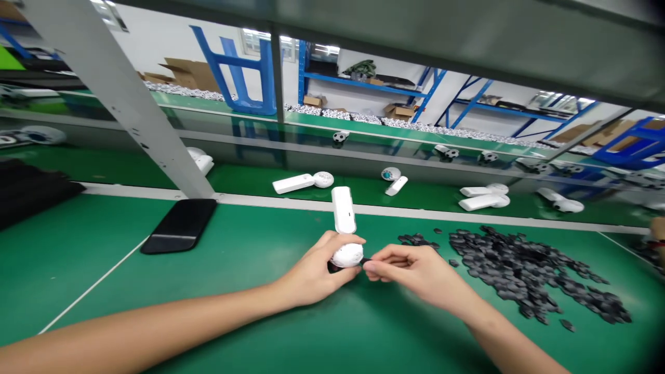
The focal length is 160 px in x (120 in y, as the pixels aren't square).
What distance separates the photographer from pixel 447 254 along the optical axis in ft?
1.202

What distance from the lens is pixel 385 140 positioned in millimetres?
2713

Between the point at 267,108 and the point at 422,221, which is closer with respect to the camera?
the point at 422,221

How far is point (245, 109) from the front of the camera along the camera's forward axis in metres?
0.991

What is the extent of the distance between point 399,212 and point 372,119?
2.184 m

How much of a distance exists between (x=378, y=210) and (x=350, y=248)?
10.02 inches

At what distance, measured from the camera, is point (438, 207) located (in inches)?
21.07

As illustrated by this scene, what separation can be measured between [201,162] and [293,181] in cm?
26.5

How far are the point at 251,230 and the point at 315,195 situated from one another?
0.220 m

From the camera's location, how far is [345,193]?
0.946ft

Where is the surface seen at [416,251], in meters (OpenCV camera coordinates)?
(0.108, 0.113, 0.219)

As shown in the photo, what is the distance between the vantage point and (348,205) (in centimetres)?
28.2

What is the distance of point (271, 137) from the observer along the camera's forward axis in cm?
105.4

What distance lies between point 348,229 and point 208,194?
35.4 centimetres

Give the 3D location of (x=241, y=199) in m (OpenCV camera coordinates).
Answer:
(-0.231, 0.034, 0.391)

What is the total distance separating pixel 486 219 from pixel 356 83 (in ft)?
8.616

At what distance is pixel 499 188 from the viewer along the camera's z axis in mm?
591

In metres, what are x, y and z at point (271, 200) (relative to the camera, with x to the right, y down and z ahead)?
(-0.160, 0.040, 0.398)

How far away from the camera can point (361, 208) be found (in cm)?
49.0
